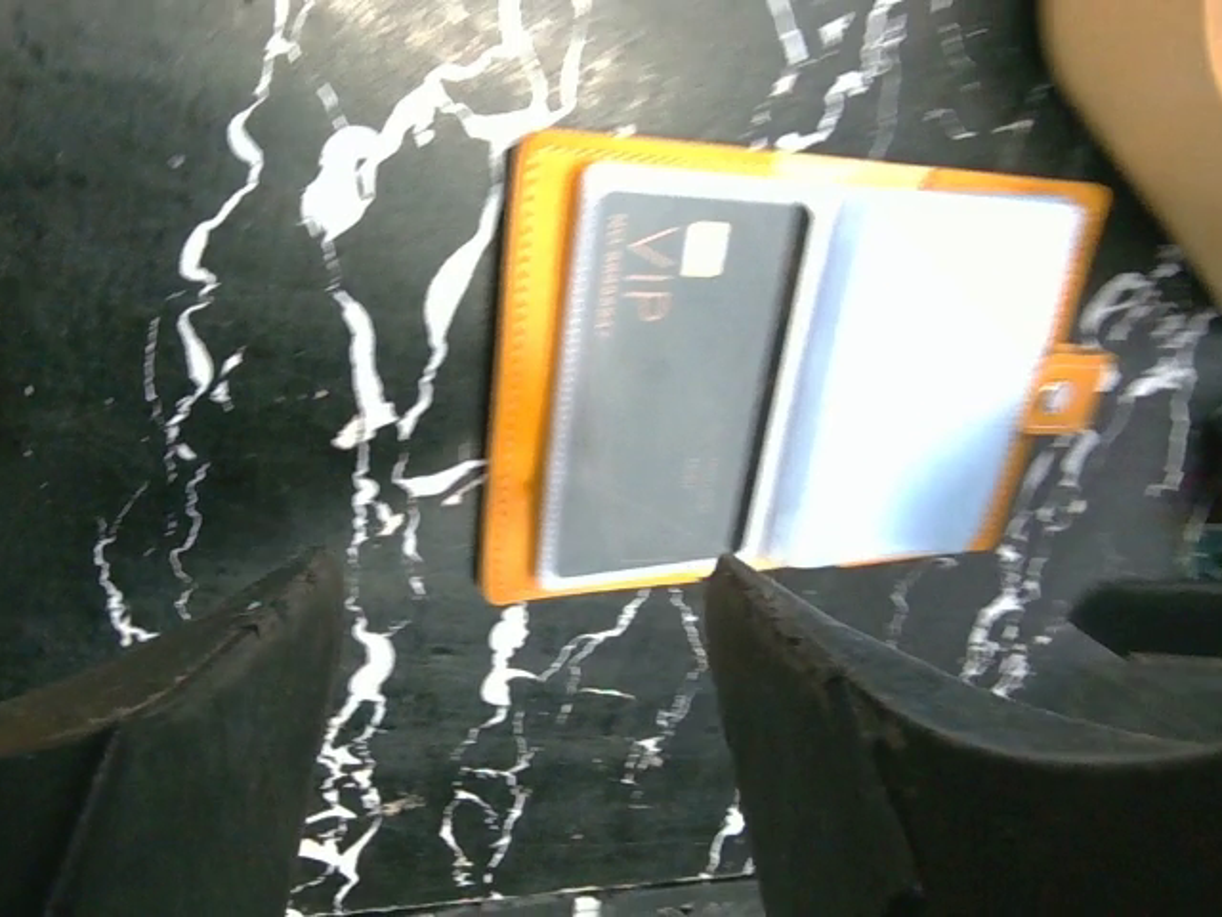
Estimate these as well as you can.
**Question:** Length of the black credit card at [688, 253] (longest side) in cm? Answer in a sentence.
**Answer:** That's around 9.0 centimeters.

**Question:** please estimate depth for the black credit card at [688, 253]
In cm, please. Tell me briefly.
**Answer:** Roughly 17.5 centimeters.

